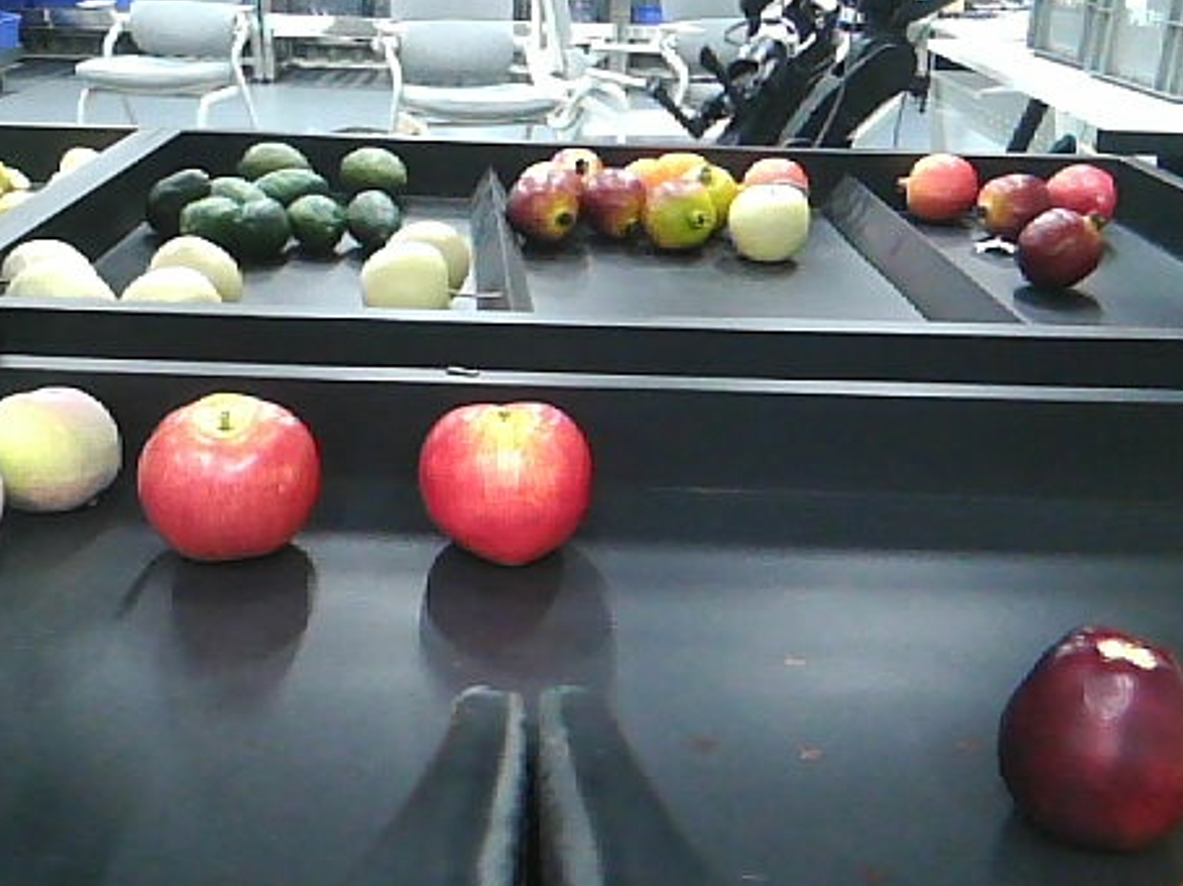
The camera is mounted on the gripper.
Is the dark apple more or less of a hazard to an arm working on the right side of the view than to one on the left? Less
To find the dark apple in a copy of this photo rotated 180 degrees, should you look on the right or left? Right
